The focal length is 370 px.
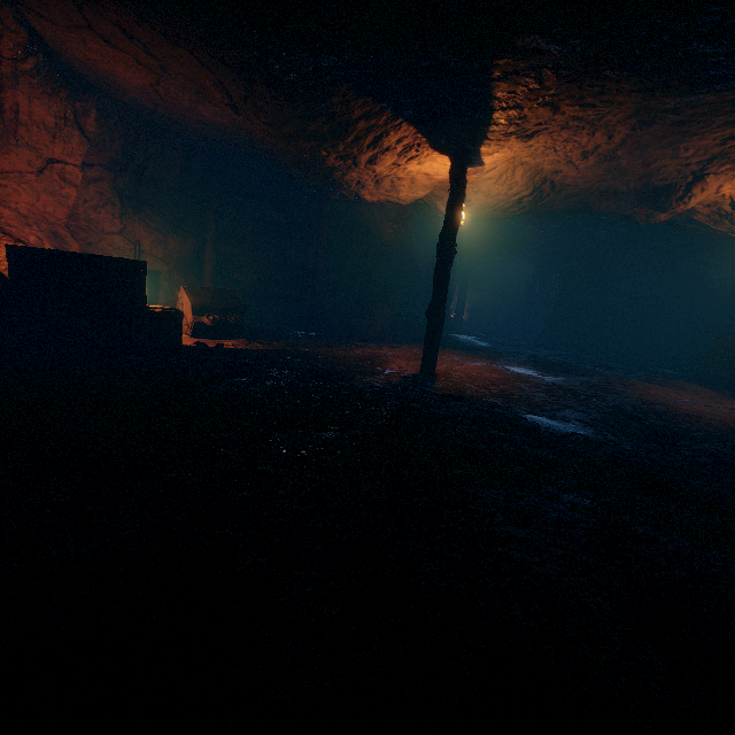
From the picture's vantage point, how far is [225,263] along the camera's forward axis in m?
13.5

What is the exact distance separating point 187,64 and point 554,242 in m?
15.4

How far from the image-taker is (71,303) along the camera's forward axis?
6.43m

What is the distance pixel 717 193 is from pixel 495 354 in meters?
6.56

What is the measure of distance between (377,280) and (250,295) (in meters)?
5.20

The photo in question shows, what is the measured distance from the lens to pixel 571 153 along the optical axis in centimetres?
831

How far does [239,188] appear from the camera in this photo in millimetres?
11914

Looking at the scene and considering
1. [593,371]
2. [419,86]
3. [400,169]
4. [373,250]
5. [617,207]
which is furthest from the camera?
[373,250]

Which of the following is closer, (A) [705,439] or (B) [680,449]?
(B) [680,449]

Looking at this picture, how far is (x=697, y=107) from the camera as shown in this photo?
630 cm

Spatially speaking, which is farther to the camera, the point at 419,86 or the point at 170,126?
the point at 170,126

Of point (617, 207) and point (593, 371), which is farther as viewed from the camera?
point (593, 371)

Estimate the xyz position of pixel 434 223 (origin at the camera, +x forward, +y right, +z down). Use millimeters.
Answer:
(15273, 2792, -5990)

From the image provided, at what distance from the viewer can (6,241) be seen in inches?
297

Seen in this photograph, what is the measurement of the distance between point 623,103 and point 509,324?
2004 centimetres

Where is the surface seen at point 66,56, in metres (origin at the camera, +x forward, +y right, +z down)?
(6.89, -5.65, -5.82)

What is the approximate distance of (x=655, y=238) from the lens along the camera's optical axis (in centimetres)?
1409

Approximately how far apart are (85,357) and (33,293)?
62.1 inches

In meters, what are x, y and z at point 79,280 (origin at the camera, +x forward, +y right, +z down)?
(6.35, -4.97, -1.50)

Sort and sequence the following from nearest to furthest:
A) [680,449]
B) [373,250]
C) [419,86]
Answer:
[680,449]
[419,86]
[373,250]

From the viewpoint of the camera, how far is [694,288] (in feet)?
49.7

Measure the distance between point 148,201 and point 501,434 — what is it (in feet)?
39.6

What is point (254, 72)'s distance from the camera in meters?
5.42
